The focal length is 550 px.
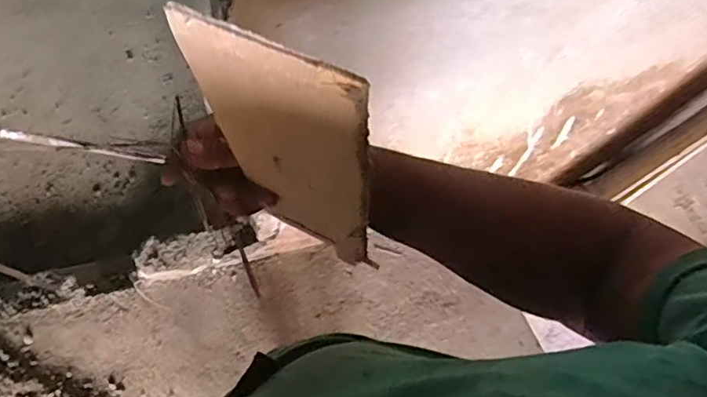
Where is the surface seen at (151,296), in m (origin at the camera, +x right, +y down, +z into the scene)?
(-0.523, 0.255, 1.379)

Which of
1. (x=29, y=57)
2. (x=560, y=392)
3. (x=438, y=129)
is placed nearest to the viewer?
(x=560, y=392)

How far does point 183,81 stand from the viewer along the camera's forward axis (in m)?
1.823

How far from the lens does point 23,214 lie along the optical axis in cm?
155.0

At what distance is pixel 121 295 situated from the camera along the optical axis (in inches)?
54.42

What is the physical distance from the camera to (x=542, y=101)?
1.200 metres

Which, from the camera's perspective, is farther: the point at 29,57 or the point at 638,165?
the point at 29,57

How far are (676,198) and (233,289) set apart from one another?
1.095 metres

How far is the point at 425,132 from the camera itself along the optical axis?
1160mm

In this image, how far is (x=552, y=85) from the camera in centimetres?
114.7

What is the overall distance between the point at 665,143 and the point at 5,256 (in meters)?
1.835

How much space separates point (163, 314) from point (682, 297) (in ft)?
4.112

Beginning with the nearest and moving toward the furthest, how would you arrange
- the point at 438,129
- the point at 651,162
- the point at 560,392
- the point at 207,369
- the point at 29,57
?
the point at 560,392, the point at 438,129, the point at 207,369, the point at 651,162, the point at 29,57

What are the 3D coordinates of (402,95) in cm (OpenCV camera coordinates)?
(8.5, -18.9, 102.3)

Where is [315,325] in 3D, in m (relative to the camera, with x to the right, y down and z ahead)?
(-0.106, 0.330, 1.466)

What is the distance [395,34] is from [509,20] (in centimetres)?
18.8

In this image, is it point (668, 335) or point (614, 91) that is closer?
point (668, 335)

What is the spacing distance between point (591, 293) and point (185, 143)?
319 millimetres

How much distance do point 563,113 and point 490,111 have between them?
224 mm

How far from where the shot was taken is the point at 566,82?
45.62 inches

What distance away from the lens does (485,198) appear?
467mm

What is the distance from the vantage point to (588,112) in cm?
132.0

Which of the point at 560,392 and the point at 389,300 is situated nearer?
the point at 560,392
